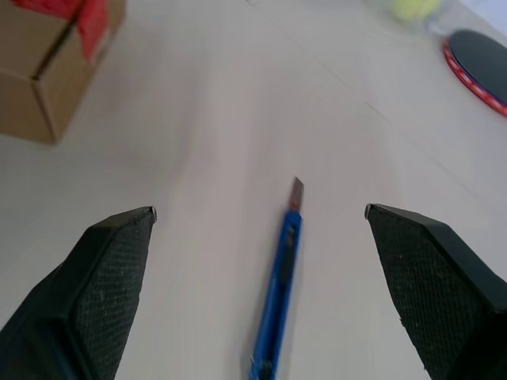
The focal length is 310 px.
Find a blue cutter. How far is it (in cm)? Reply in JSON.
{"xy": [276, 286], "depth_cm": 18.9}
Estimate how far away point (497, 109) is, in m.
0.39
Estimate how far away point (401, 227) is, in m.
0.08
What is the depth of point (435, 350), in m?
0.07
